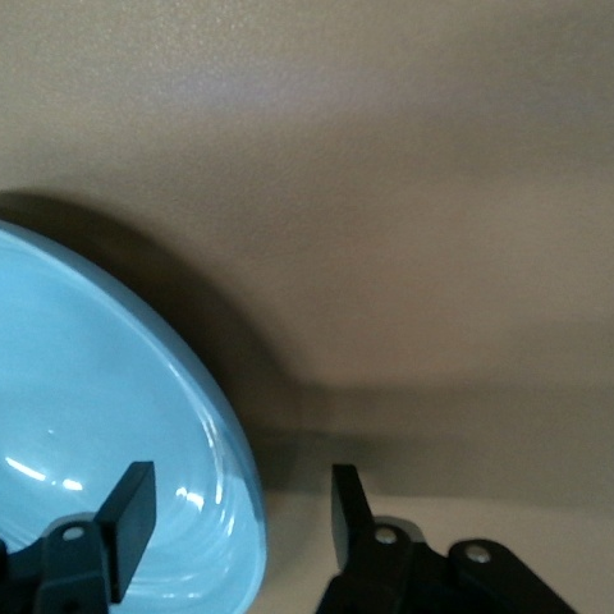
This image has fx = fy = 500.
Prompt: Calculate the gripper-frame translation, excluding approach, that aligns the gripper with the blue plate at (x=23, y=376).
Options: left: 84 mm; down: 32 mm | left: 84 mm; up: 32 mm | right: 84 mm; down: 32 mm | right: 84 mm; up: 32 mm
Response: left: 84 mm; up: 32 mm

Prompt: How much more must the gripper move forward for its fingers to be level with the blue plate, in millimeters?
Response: 24 mm

